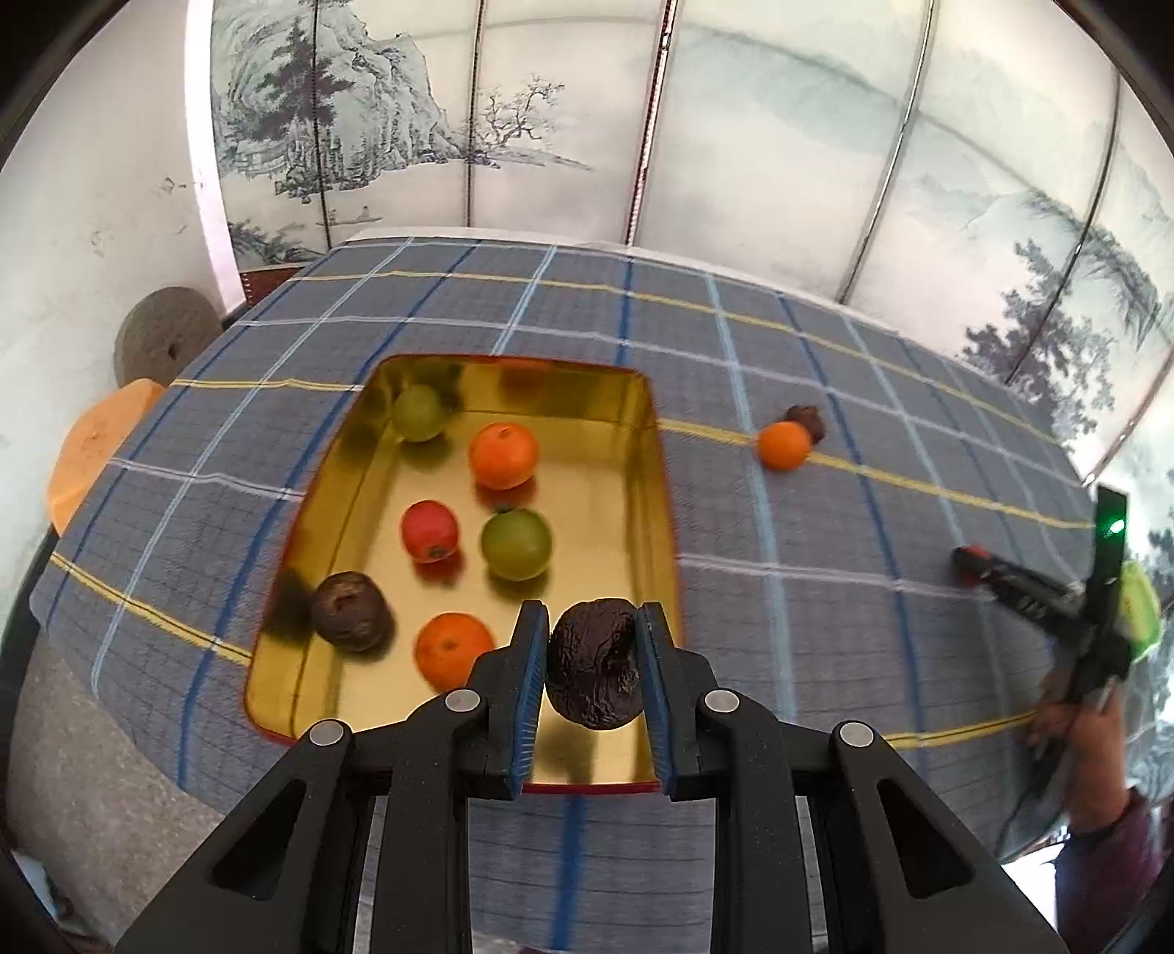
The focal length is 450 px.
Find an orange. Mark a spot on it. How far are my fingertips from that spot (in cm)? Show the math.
Where the fingertips would meet: at (587, 614), depth ~ 13.1 cm
Orange: at (503, 452), depth ~ 24.9 cm
Ahead = object depth - fingertip depth = 24.9 - 13.1 = 11.8 cm
Right of the fingertips ~ -4.7 cm
Down from the fingertips ~ -6.0 cm
Distance = sqrt(ahead**2 + right**2 + down**2) = sqrt(11.8**2 + (-4.7)**2 + (-6.0)**2) = 14.0 cm
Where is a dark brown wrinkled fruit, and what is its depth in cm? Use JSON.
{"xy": [593, 677], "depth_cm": 11.2}
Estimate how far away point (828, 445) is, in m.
0.339
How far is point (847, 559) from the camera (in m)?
0.265
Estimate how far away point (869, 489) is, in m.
0.312
